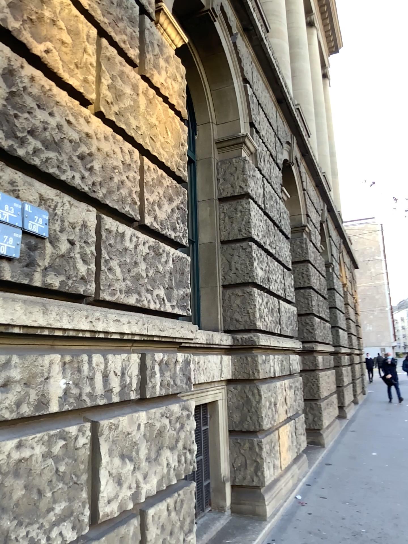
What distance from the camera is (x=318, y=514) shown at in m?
4.65

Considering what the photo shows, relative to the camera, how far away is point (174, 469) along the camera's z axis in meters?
2.72

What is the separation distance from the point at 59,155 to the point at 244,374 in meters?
3.38

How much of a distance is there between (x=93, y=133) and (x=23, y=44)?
0.53 metres

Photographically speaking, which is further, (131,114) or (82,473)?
(131,114)

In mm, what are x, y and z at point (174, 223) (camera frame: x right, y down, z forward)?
(-204, -304, 3189)

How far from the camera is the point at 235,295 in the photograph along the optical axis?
487 centimetres

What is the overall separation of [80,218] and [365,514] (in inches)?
165

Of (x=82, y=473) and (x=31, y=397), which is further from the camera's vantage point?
(x=82, y=473)

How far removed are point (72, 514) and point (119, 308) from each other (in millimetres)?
948

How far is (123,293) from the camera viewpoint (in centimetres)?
242

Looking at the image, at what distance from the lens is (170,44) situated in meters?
3.37

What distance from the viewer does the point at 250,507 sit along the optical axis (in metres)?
4.42

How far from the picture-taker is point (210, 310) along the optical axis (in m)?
4.92

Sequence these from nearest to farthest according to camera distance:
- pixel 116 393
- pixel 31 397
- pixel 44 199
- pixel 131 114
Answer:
pixel 31 397, pixel 44 199, pixel 116 393, pixel 131 114

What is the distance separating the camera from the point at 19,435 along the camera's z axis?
1664mm

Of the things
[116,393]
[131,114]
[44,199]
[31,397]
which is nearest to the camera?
[31,397]

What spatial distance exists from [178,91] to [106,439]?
101 inches

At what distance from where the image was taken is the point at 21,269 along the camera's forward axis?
5.69 ft

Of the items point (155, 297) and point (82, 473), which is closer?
point (82, 473)

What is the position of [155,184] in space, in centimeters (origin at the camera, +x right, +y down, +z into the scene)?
(-31, -53, 293)

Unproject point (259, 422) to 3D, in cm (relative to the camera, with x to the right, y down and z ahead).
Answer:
(61, 171, 494)

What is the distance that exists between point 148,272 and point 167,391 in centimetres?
74
